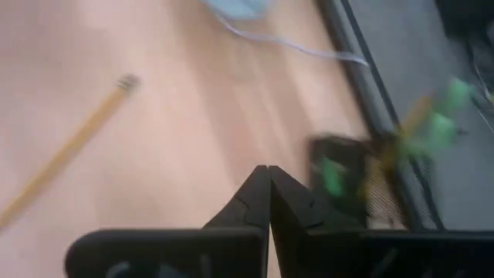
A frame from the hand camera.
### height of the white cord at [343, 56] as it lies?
0.016 meters.

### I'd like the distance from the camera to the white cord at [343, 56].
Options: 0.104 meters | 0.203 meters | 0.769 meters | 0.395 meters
0.395 meters

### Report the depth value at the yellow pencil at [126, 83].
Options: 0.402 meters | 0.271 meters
0.271 meters

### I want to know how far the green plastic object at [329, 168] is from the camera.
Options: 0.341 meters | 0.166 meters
0.341 meters

